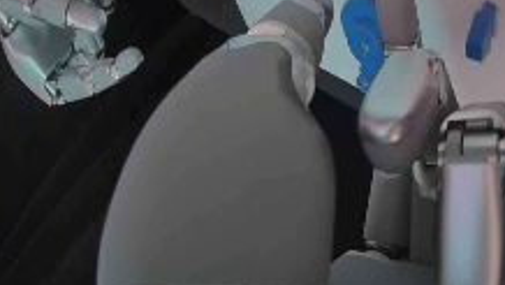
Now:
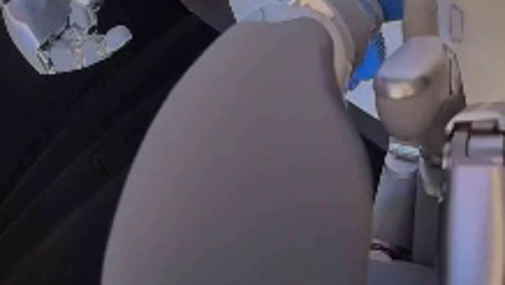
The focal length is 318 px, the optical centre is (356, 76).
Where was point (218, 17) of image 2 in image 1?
[226, 20]
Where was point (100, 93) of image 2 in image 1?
[104, 106]
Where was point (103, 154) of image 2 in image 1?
[112, 167]
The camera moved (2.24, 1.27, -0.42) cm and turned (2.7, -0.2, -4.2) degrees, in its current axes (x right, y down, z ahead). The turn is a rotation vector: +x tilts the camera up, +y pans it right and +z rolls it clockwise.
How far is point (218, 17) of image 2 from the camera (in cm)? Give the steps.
Match in image 1: (226, 20)
Lens distortion: too large to triangulate
Depth ~ 49.8 cm
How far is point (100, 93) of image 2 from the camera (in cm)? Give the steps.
Match in image 1: (104, 106)
Lens distortion: too large to triangulate
Depth ~ 94.5 cm
